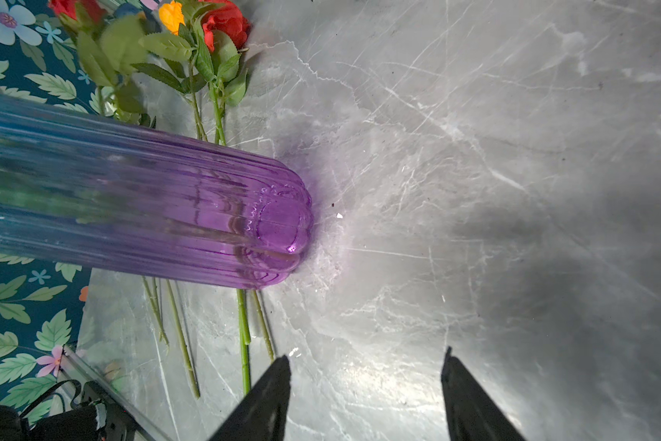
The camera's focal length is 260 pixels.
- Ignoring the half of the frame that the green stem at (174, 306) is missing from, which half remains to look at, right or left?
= left
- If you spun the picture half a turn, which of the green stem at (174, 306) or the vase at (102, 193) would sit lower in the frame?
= the vase
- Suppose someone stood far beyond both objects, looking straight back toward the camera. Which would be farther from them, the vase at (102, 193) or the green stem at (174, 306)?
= the vase
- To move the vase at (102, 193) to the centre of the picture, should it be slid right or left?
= right
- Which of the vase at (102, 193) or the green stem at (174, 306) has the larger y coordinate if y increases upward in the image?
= the vase
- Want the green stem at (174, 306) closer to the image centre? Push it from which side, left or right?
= left
